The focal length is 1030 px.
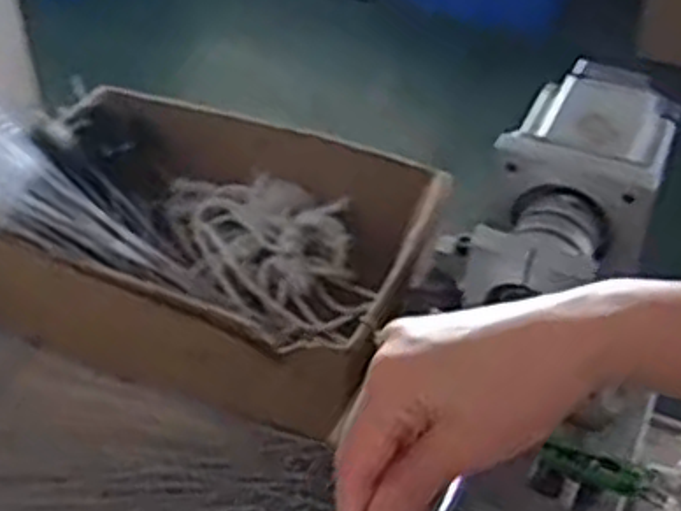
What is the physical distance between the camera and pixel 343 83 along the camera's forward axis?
223.9 cm

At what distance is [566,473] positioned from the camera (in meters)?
0.501

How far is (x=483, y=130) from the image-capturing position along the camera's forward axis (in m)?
2.244

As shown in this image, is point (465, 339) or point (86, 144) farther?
point (86, 144)

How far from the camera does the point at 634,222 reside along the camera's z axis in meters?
0.550

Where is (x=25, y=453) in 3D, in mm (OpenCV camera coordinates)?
(-182, 114, 590)

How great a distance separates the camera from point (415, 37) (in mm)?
2291

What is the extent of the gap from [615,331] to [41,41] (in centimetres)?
176.0

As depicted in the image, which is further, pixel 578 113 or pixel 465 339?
pixel 578 113

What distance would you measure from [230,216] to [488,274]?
249mm

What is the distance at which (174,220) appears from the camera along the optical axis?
72.6 centimetres

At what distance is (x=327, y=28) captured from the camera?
2.277m

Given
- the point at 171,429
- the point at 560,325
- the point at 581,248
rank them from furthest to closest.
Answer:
the point at 171,429 > the point at 581,248 > the point at 560,325

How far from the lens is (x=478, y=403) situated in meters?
0.397

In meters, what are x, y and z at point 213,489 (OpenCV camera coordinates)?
(-0.072, 0.132, 0.586)

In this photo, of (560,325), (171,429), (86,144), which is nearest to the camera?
(560,325)

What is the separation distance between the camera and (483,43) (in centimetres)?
231.0

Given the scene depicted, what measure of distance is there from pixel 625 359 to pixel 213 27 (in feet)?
6.089

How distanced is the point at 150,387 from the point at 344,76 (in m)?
1.673

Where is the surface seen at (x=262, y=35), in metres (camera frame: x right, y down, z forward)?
(-0.168, -0.473, 2.186)

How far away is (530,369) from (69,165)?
15.53 inches

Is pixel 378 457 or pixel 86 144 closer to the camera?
pixel 378 457

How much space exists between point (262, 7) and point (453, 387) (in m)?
1.933
